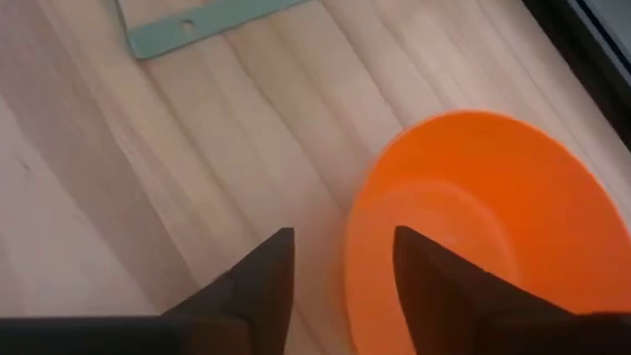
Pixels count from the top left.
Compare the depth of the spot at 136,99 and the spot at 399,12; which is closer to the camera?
That's the spot at 136,99.
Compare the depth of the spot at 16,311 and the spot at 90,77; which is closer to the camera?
That's the spot at 16,311.
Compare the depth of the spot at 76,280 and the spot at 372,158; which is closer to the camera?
That's the spot at 76,280.
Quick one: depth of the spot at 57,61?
Estimated at 141 mm.
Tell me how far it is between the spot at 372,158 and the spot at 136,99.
It comes to 106 mm.
